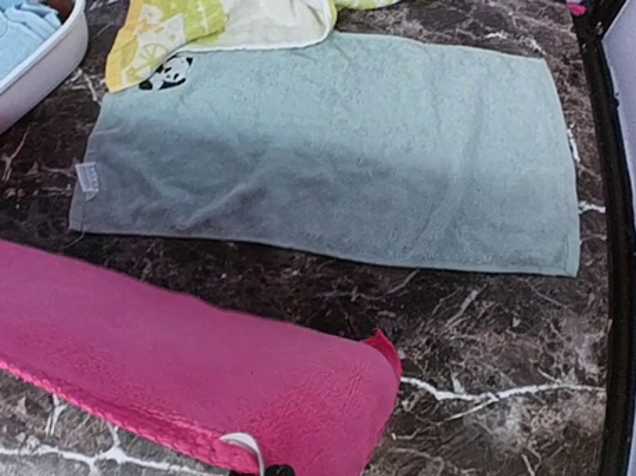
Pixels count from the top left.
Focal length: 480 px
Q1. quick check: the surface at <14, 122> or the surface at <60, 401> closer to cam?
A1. The surface at <60, 401>.

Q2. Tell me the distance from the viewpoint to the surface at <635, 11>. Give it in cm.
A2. About 47 centimeters.

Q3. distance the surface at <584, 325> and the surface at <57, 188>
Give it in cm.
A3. About 52 centimeters.

